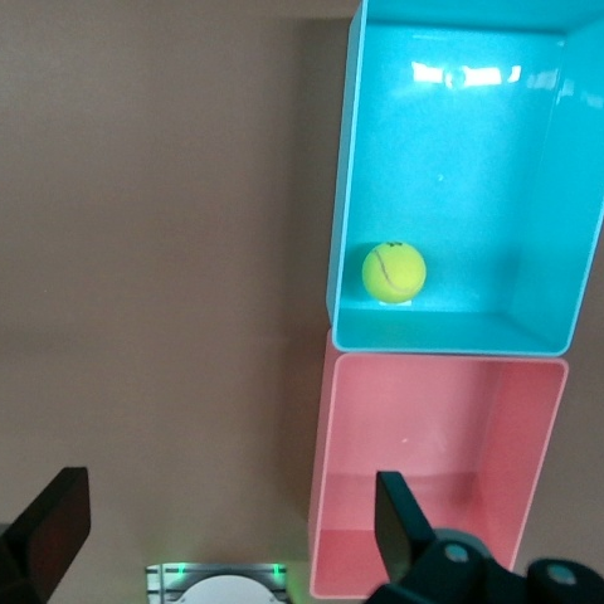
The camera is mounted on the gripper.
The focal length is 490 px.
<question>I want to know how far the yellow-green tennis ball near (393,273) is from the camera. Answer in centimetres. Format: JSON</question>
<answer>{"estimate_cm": 48.9}</answer>
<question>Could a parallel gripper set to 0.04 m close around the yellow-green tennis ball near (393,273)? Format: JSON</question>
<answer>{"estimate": false}</answer>
